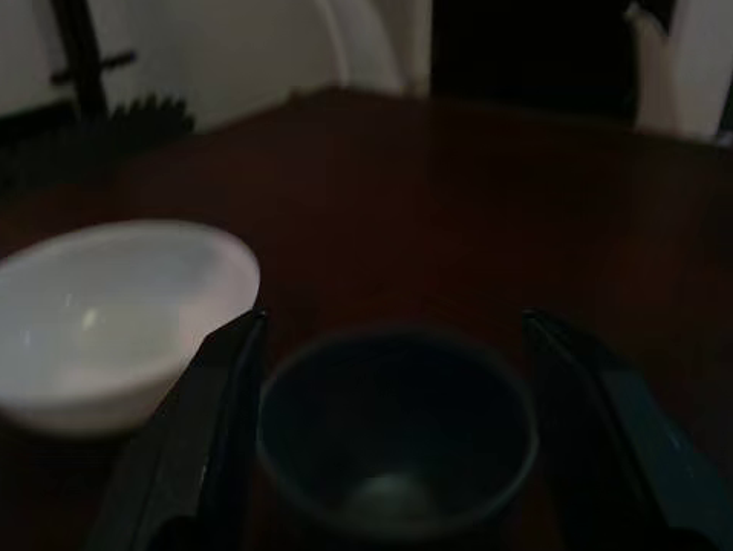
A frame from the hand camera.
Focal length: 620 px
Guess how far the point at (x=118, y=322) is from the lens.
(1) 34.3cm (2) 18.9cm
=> 1
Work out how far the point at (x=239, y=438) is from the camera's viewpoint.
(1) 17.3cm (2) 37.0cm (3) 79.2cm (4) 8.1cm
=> 4
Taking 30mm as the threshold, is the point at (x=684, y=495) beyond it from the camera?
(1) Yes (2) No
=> 1
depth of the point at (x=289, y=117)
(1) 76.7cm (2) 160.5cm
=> 1
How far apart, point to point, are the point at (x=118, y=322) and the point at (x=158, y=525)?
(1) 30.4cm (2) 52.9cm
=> 1
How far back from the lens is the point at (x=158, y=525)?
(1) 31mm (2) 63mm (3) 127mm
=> 2
